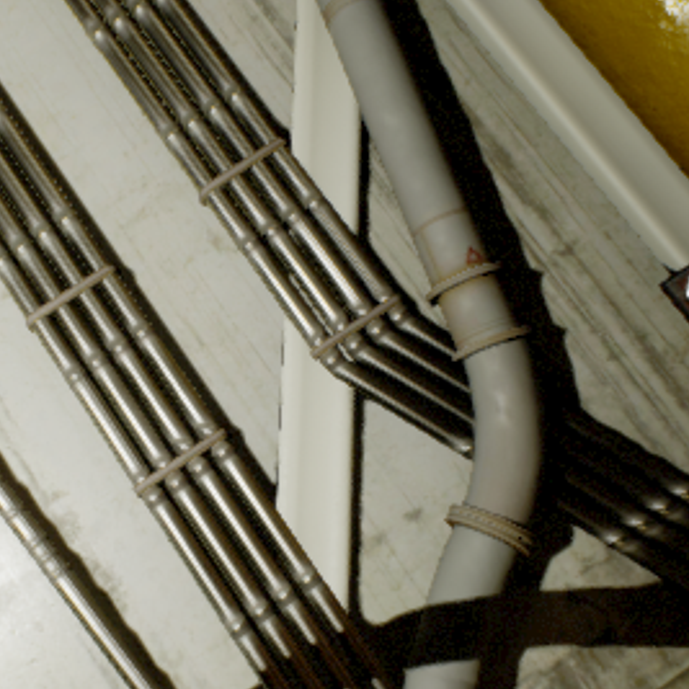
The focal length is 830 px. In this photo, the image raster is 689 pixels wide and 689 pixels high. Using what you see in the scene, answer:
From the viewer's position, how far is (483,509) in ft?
10.2

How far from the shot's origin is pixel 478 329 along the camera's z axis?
327 centimetres

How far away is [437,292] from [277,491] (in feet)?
3.28

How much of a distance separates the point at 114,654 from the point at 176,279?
62.1 inches

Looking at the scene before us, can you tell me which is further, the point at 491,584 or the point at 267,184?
the point at 267,184

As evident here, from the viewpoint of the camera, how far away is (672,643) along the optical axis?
135 inches

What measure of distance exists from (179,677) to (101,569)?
533mm

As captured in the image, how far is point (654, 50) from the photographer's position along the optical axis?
3.28 meters

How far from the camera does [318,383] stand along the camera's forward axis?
342cm

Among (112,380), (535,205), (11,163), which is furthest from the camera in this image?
(535,205)

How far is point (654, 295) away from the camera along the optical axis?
380cm

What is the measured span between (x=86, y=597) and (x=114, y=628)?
6.5 inches

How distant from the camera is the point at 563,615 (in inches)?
134

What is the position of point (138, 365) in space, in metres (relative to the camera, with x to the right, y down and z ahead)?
(-0.86, 0.09, 3.29)

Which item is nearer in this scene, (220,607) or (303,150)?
(220,607)

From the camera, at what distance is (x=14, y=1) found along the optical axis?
12.4ft

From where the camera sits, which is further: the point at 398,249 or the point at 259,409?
the point at 398,249

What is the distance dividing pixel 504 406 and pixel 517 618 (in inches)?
34.7

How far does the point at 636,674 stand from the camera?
11.1 ft

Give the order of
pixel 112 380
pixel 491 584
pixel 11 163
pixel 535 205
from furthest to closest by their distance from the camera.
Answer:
1. pixel 535 205
2. pixel 11 163
3. pixel 112 380
4. pixel 491 584

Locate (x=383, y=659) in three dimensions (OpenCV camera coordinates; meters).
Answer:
(0.14, 1.26, 3.27)

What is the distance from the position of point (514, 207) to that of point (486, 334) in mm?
813

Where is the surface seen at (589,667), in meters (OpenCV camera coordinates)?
(0.94, 1.28, 3.37)
